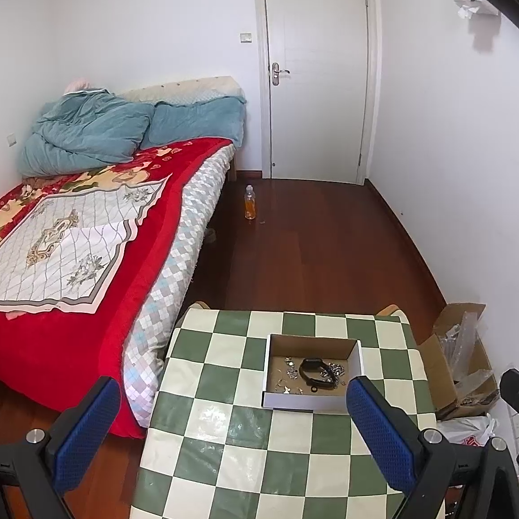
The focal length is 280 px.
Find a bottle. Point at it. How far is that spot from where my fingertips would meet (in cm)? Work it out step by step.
Where the fingertips would meet: at (231, 368), depth ≈ 13.1 cm
Bottle: at (250, 202), depth ≈ 170.0 cm
Ahead = object depth − fingertip depth = 170.0 − 13.1 = 156.9 cm
Right of the fingertips ≈ 12.0 cm
Down from the fingertips ≈ -64.2 cm
Distance = √(ahead² + right² + down²) = √(156.9² + 12.0² + (-64.2)²) = 170.0 cm
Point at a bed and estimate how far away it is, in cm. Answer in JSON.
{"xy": [50, 271], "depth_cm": 74.8}
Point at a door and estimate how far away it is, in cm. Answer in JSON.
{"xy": [315, 83], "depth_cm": 157.3}
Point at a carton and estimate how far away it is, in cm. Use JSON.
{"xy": [459, 352], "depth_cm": 78.9}
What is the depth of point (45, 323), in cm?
56.6
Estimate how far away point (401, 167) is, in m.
1.46
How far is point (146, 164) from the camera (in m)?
1.41
